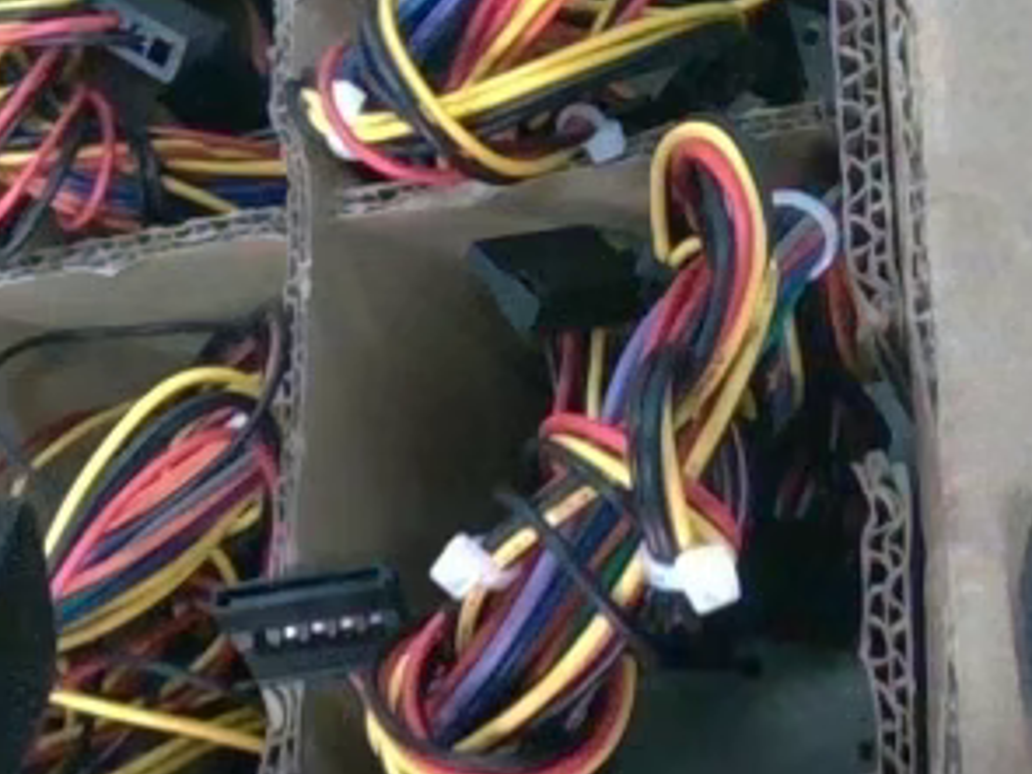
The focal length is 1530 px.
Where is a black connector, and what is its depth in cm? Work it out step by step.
Pixel: (309, 628)
Opposite edges: (233, 638), (406, 613)
Size in the image = sqrt((406 - 233)**2 + (638 - 613)**2) = 175 px
Actual size ~ 2.2 cm
Distance = focal length * actual size / size in the image = 1530 * 2.2 / 175 = 19.2 cm
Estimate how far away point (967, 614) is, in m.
0.152
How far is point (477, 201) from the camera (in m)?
0.210
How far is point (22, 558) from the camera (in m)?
0.149
